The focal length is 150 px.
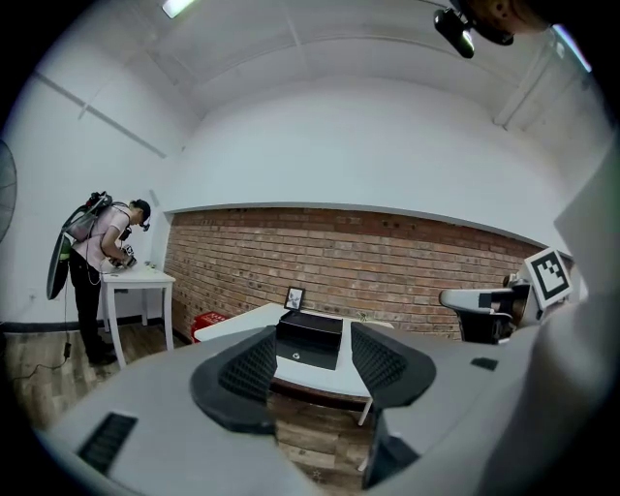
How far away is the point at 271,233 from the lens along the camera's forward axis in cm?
104.2

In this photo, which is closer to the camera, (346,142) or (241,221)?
(346,142)

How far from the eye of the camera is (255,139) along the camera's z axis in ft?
3.488

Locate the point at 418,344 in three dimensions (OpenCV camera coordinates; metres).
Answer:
(0.059, 0.053, 0.062)

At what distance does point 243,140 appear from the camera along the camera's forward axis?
110.0 centimetres

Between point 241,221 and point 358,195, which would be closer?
point 358,195

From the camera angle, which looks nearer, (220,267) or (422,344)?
(422,344)

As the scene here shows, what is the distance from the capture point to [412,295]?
777mm

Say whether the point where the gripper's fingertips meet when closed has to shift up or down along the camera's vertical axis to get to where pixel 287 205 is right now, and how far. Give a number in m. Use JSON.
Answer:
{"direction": "up", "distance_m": 0.349}

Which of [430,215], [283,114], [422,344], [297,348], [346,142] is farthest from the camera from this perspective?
[283,114]

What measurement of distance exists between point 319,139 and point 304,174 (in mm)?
334

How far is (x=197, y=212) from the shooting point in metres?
1.285

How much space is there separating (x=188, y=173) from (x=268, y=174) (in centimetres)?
115.8

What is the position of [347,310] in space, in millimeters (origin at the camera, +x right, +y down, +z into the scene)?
(214, 379, 852)

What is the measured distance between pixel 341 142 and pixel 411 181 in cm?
53.3

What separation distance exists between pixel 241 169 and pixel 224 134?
0.741 metres

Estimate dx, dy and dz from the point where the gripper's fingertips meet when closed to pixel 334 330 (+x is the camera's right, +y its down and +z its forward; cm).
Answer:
(7.2, 24.4, 37.9)

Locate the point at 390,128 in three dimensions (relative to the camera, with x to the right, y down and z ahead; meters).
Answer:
(0.569, -0.883, 0.805)

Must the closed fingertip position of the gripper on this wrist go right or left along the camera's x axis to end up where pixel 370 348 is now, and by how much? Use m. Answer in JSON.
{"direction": "right", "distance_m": 0.032}

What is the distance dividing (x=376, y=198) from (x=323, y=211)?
0.361 meters

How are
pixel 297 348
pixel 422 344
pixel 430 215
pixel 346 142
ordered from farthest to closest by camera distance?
pixel 346 142 > pixel 430 215 > pixel 297 348 > pixel 422 344

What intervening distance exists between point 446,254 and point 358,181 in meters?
0.741

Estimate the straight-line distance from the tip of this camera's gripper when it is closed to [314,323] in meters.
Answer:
0.498

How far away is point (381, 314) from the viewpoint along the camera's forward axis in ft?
2.635

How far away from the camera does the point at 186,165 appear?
1.289 metres

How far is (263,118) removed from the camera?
43.41 inches

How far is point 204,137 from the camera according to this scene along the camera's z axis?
1.306 m
